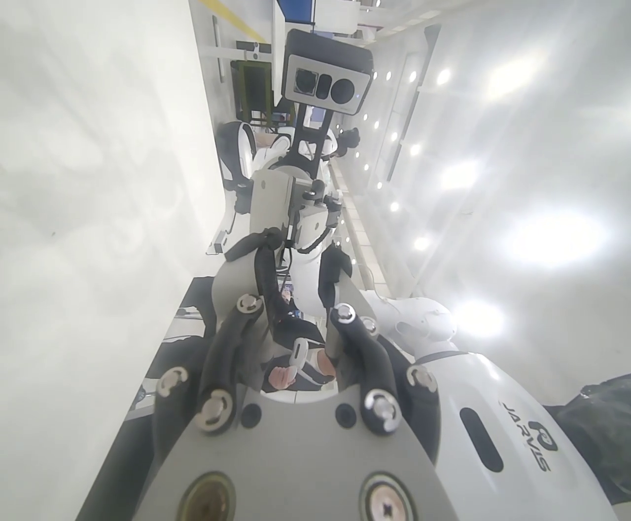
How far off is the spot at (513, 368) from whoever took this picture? 11.2 feet
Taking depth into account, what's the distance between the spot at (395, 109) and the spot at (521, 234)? 13.7 feet
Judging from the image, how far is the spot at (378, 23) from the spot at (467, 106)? 9.1 feet
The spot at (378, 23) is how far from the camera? 15.7 feet
